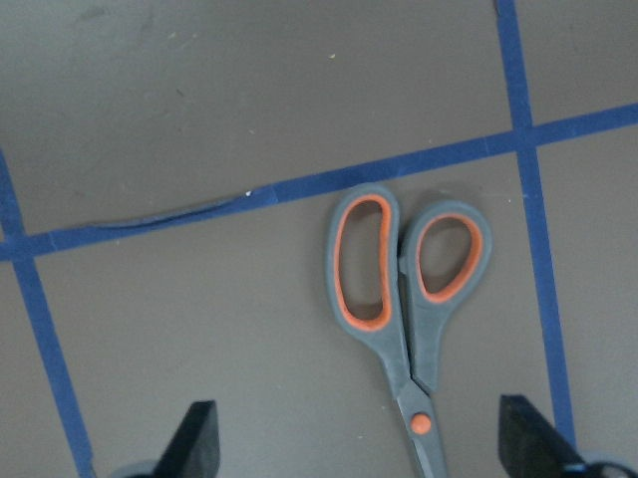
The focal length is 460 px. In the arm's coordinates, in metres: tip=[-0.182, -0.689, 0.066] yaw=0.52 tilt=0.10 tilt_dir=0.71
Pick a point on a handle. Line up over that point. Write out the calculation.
Handle: pixel (380, 333)
Spot straight below the gripper: (334, 348)
Offset right in the image ≈ 0.021 m
Offset up in the image ≈ 0.010 m
Image right, in the arm's axes = (cos(yaw), sin(yaw)) = (cos(0.52), sin(0.52)) = (0.868, 0.497)
Image up, in the arm's axes = (-sin(yaw), cos(yaw)) = (-0.497, 0.868)
Move = offset right · image right + offset up · image up = 0.021 · (0.868, 0.497) + 0.010 · (-0.497, 0.868) = (0.013, 0.019) m
New position = tip + move = (-0.182, -0.689) + (0.013, 0.019) = (-0.169, -0.670) m
Length of the move = √(0.013² + 0.019²) = 0.023 m
Lined up before the move (within 0.02 m)? 0.023 ≥ 0.02, so no
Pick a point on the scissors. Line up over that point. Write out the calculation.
Scissors: pixel (411, 370)
Spot straight below the gripper: (334, 348)
Offset right in the image ≈ 0.036 m
Offset up in the image ≈ -0.011 m
Image right, in the arm's axes = (cos(yaw), sin(yaw)) = (cos(0.52), sin(0.52)) = (0.868, 0.497)
Image up, in the arm's axes = (-sin(yaw), cos(yaw)) = (-0.497, 0.868)
Move = offset right · image right + offset up · image up = 0.036 · (0.868, 0.497) + (-0.011) · (-0.497, 0.868) = (0.037, 0.008) m
New position = tip + move = (-0.182, -0.689) + (0.037, 0.008) = (-0.145, -0.681) m
Length of the move = √(0.037² + 0.008²) = 0.038 m
Lined up before the move (within 0.02 m)? 0.038 ≥ 0.02, so no
